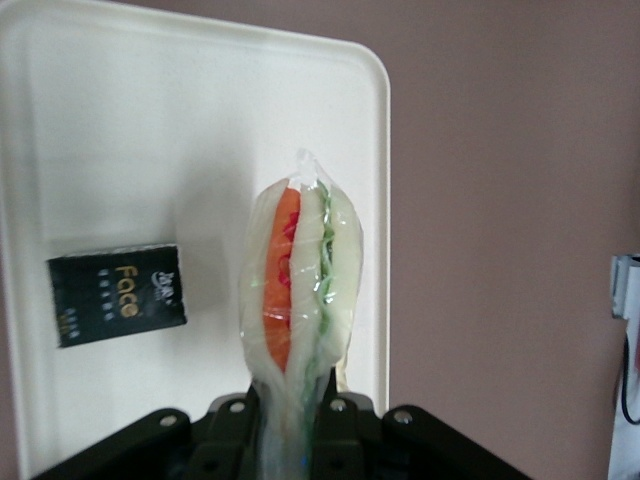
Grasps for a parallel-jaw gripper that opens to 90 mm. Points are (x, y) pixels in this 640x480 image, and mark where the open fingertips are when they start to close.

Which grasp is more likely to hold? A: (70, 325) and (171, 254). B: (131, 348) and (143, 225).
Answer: B

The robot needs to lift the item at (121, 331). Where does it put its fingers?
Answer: [[114, 232], [131, 343]]

